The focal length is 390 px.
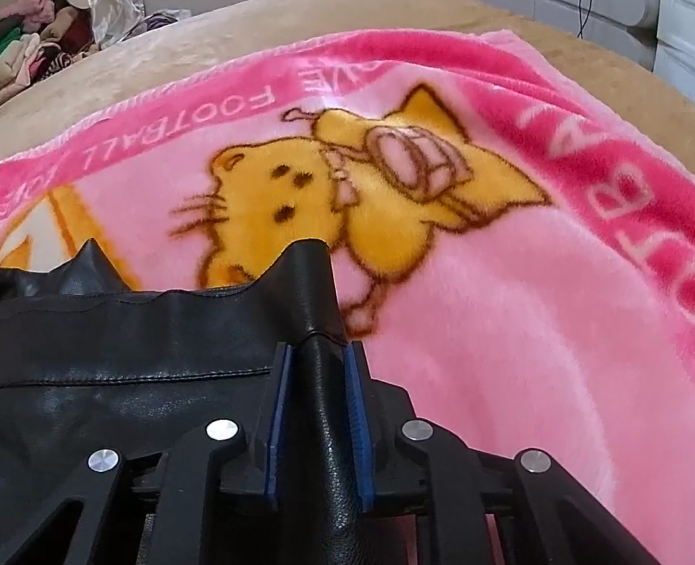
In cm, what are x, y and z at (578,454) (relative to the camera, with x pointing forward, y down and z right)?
(10.9, 6.1, 8.2)

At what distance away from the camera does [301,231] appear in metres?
0.21

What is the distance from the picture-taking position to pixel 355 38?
0.40 metres

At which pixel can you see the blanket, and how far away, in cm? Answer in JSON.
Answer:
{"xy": [547, 319], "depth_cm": 14.8}

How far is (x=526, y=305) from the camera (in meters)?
0.15

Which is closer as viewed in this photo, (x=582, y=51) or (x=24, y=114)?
(x=582, y=51)

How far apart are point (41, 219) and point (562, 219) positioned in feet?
1.40

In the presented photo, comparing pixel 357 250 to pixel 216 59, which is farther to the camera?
pixel 216 59

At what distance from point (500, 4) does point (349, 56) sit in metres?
1.57

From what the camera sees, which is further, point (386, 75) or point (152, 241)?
point (386, 75)

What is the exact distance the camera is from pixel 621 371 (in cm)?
12.6

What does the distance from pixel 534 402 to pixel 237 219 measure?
0.19m

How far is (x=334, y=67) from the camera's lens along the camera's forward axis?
371mm

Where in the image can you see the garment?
(59, 414)

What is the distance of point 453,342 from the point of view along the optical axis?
0.15m

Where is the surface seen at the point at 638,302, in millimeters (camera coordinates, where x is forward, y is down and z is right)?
(142, 11, 134)

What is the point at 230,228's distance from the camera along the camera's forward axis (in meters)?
0.23

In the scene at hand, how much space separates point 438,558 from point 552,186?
0.699 feet

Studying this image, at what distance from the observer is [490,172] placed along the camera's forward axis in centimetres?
21.6
